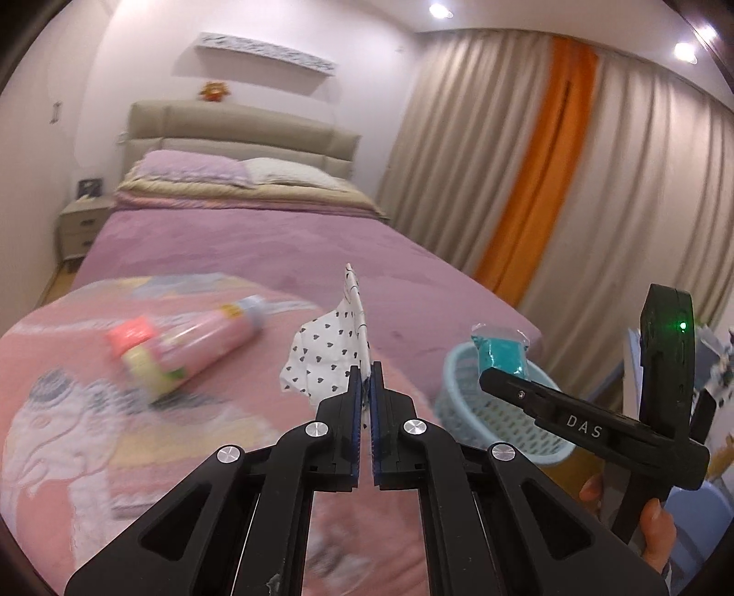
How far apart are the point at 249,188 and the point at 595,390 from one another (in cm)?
243.4

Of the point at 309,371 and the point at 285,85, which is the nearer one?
the point at 309,371

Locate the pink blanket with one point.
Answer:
(68, 412)

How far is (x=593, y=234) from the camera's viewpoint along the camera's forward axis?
4.188 feet

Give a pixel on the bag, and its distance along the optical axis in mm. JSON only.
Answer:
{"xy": [497, 355], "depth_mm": 189}

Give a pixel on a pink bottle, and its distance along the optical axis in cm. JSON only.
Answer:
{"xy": [193, 349], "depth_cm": 21.0}

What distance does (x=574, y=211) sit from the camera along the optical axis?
134.5 cm

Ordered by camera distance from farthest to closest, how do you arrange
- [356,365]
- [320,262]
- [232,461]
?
1. [320,262]
2. [356,365]
3. [232,461]

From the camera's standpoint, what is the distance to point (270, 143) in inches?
70.35

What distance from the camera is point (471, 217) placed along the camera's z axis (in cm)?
193.3

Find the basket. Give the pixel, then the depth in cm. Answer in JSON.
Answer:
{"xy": [495, 412], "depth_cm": 53.7}

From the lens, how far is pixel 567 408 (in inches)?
3.85

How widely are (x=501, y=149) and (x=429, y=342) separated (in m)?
1.682

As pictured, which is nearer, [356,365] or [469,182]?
[356,365]

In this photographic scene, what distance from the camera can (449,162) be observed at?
2.032 meters

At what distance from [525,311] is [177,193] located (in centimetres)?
218.5

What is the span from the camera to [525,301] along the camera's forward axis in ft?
5.612

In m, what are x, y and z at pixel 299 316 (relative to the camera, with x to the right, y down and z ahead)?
(-0.089, 0.017, 0.364)

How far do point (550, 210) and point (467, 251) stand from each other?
2.347 ft

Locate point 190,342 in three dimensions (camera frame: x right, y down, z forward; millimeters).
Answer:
(-154, 34, 210)

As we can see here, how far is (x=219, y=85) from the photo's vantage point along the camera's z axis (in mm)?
1365
